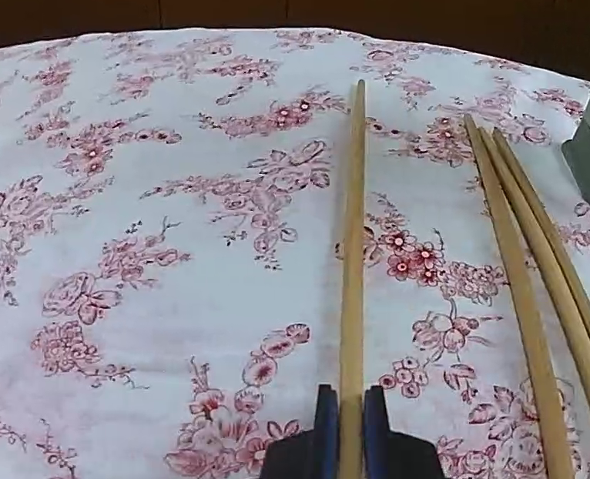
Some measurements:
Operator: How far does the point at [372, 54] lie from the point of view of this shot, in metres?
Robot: 0.285
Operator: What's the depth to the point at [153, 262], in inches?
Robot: 6.5
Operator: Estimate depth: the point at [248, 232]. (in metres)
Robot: 0.175
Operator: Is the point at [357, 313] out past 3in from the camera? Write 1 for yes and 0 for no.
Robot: 1
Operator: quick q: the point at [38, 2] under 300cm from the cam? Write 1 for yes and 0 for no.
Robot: 1
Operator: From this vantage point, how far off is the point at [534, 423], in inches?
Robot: 4.8
